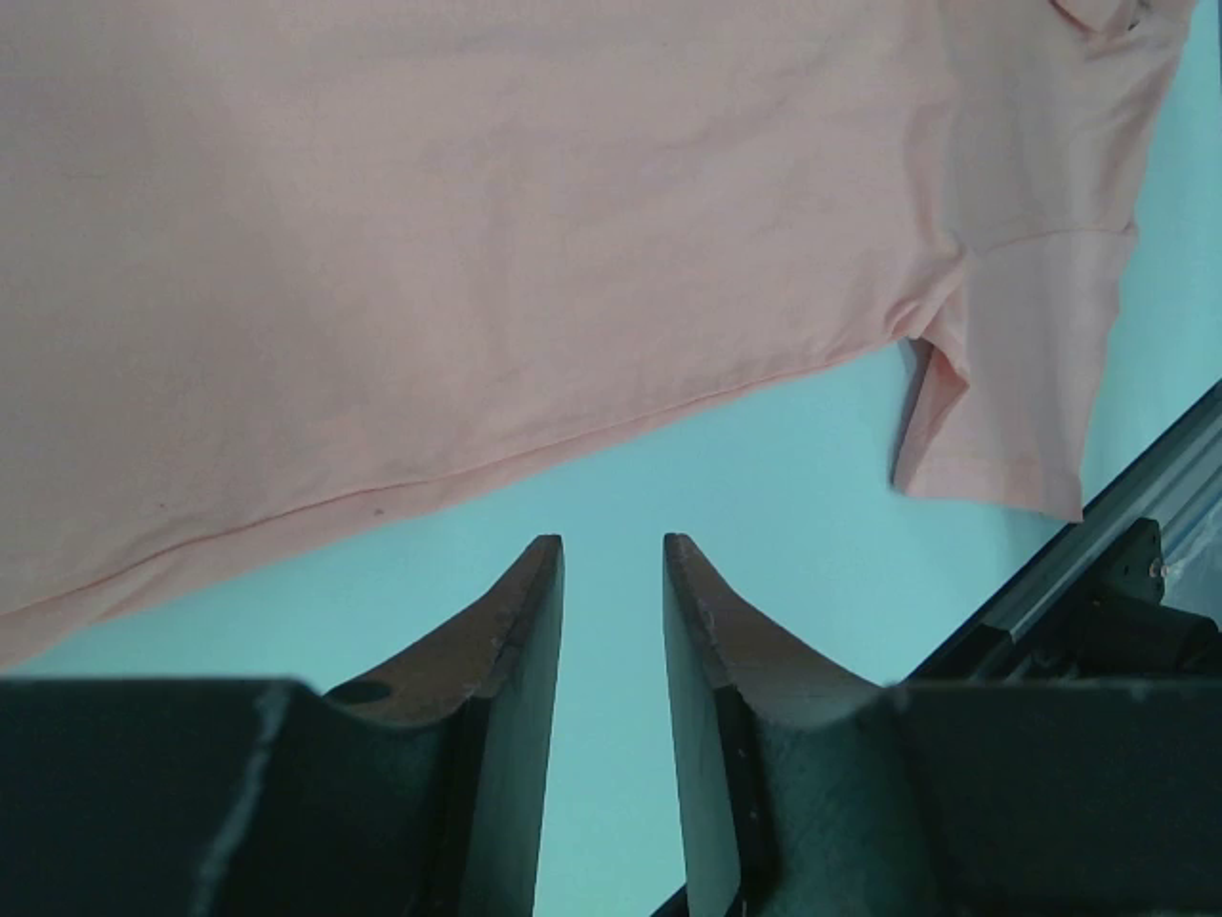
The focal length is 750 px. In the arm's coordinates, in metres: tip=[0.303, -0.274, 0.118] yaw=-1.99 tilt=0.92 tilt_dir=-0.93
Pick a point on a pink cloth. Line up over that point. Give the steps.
Pink cloth: pixel (354, 262)
Going straight down, the gripper lands at: (437, 489)
Offset right in the image ≈ -0.023 m
Offset up in the image ≈ 0.069 m
Image right, in the arm's axes = (cos(yaw), sin(yaw)) = (cos(-1.99), sin(-1.99)) = (-0.407, -0.913)
Image up, in the arm's axes = (-sin(yaw), cos(yaw)) = (0.913, -0.407)
Move = offset right * image right + offset up * image up = -0.023 * (-0.407, -0.913) + 0.069 * (0.913, -0.407) = (0.072, -0.007) m
Target = tip + move = (0.303, -0.274) + (0.072, -0.007) = (0.375, -0.281) m
Distance to move = sqrt(0.072^2 + (-0.007)^2) = 0.072 m
Lined up already (within 0.02 m)? 0.072 >= 0.02, so no
